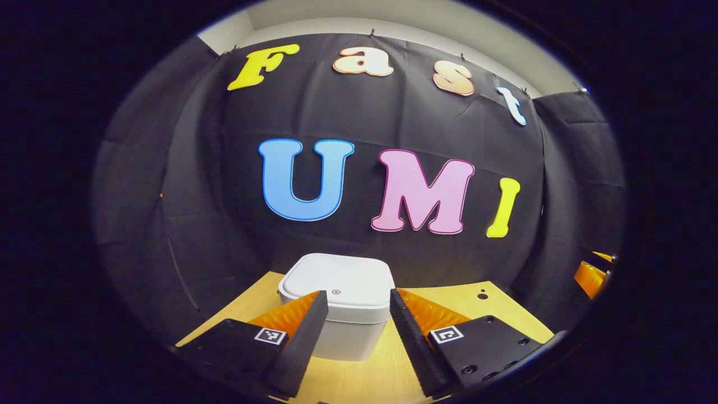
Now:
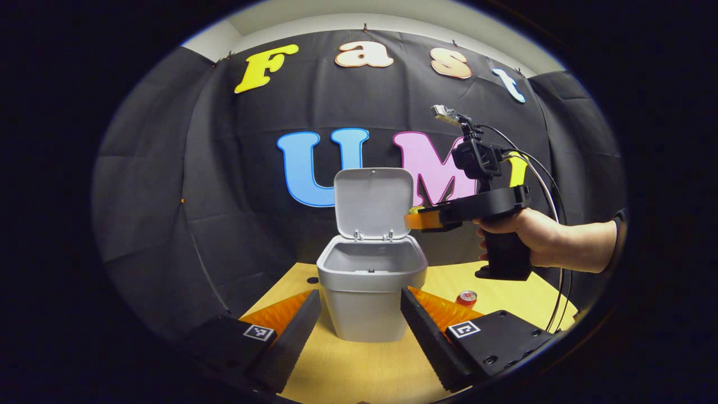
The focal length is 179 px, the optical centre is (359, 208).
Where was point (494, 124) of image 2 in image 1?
[489, 146]
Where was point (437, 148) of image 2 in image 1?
[424, 169]
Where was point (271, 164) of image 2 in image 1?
[250, 168]
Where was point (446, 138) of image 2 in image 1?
[436, 159]
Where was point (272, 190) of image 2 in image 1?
[249, 196]
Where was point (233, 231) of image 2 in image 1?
[208, 233]
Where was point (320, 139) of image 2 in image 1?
[303, 149]
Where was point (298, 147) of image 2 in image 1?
[279, 155]
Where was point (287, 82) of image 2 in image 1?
[280, 84]
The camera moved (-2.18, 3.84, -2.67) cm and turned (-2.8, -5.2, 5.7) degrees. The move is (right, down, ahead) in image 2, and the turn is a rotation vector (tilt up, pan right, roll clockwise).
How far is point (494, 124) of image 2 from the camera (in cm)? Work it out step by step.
Match in image 1: (489, 146)
Lens distortion: too large to triangulate
Depth by eye ≈ 50.1 cm
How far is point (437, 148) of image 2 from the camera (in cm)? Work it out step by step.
Match in image 1: (424, 169)
Lens distortion: too large to triangulate
Depth by eye ≈ 56.4 cm
